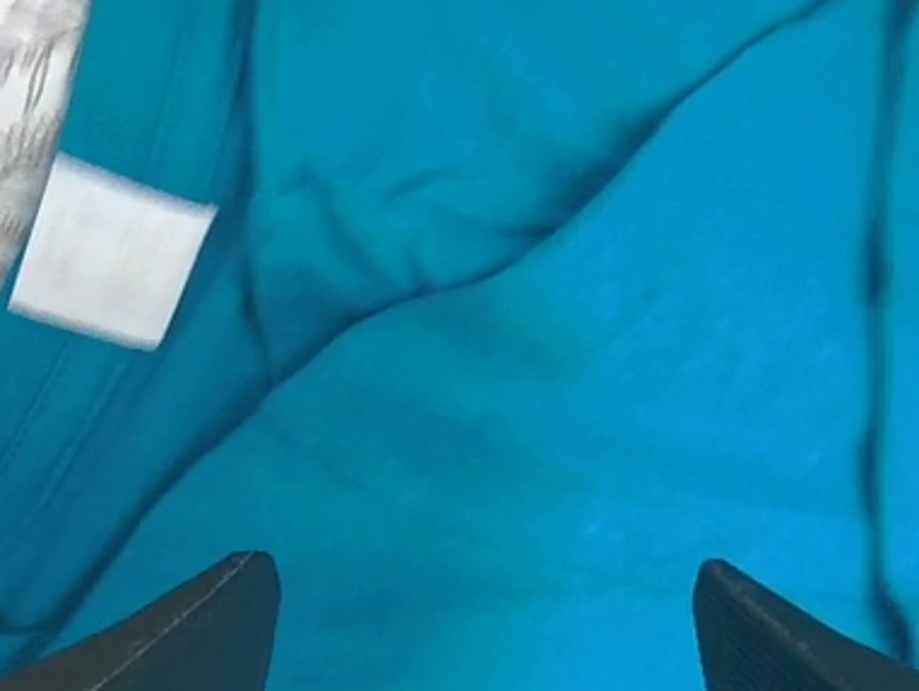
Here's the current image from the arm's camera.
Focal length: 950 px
Move the white label seen at (111, 249), not the camera: which way, horizontally, gets it centred in the image?
=> right
Horizontally, relative to the cloth seen at (684, 225), is the white label seen at (111, 249) left or right in the picture?
=> left
